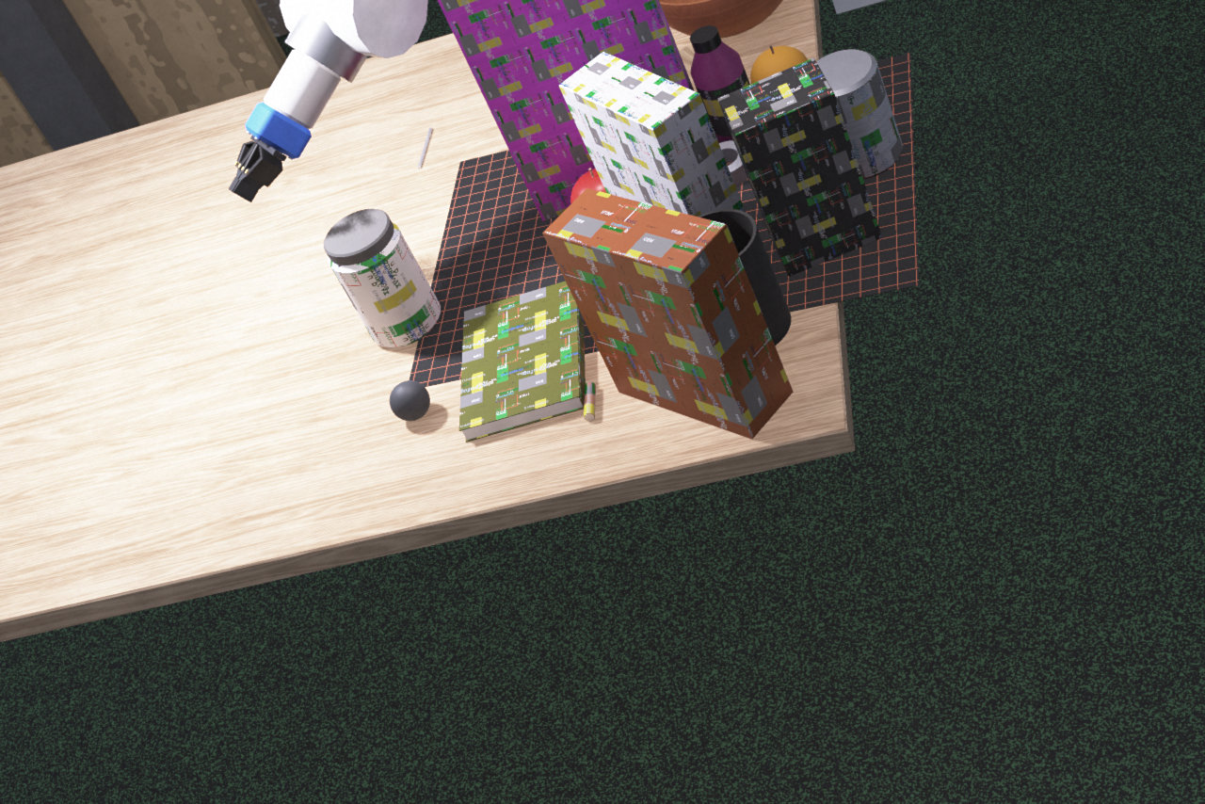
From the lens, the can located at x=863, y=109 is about 1.88 m away.
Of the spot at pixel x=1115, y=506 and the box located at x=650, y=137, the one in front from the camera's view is the box located at x=650, y=137.
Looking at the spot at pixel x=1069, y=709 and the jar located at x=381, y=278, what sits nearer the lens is the jar located at x=381, y=278.
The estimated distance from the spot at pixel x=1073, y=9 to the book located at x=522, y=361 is 1.88 m.
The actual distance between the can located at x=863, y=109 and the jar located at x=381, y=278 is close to 0.50 m.
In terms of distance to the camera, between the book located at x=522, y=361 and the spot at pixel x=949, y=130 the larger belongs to the spot at pixel x=949, y=130.
